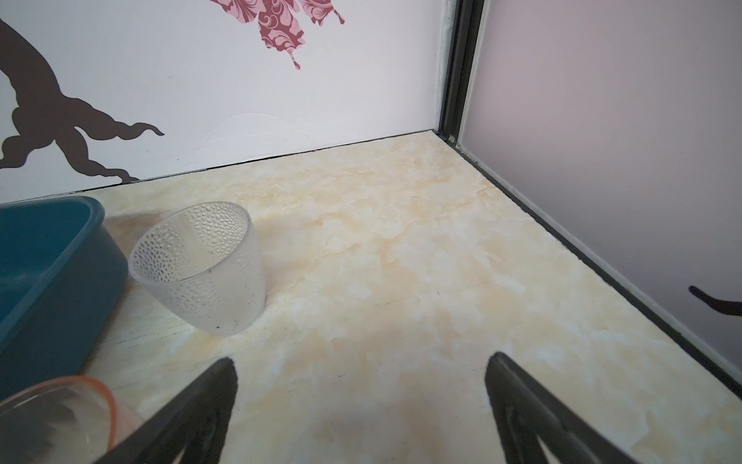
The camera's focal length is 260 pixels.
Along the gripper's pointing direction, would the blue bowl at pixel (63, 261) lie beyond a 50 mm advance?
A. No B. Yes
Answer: B
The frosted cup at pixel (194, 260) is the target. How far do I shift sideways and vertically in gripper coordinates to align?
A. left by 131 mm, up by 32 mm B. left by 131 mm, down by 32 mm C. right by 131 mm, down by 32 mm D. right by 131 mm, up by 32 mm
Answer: B
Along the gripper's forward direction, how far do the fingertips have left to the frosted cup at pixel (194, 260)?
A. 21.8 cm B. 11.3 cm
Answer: B
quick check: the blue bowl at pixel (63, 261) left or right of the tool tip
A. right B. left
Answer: B
